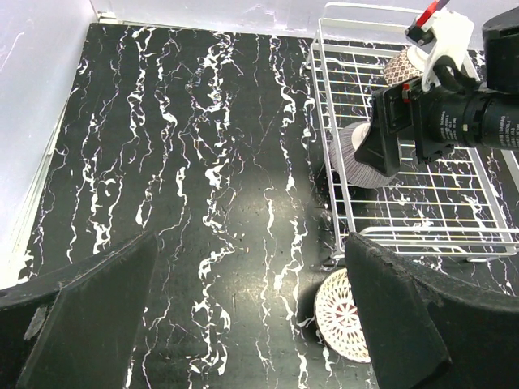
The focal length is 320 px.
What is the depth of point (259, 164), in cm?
53.3
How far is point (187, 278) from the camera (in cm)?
44.3
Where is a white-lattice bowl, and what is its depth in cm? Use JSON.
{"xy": [337, 320], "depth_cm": 42.6}
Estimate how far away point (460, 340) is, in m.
0.070
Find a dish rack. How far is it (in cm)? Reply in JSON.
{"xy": [440, 210], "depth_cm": 53.0}
